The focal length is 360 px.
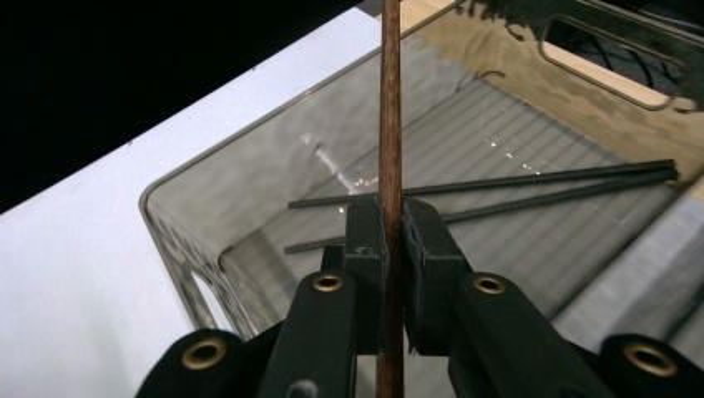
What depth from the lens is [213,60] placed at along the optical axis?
1.273ft

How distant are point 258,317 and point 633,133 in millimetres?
251

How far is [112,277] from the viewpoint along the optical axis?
0.237 metres

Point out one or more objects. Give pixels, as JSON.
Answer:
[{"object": "thin brown chopstick", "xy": [391, 125]}]

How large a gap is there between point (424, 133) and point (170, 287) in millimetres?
200

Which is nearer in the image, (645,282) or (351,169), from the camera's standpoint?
(645,282)

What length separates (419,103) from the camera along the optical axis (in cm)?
26.2

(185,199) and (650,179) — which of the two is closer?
(185,199)

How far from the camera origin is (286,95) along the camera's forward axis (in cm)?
30.4

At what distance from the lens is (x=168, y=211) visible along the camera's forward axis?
182 mm

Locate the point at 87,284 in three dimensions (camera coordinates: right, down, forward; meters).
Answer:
(-0.175, 0.057, 0.237)

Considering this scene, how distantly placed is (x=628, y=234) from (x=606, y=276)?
0.029 m

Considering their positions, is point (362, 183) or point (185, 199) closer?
point (185, 199)

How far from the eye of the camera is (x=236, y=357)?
53mm

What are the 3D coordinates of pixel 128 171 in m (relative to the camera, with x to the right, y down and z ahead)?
(-0.177, -0.022, 0.285)

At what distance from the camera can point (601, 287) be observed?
0.189m

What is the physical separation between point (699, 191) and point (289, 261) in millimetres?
242

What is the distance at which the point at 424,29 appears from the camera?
0.216m
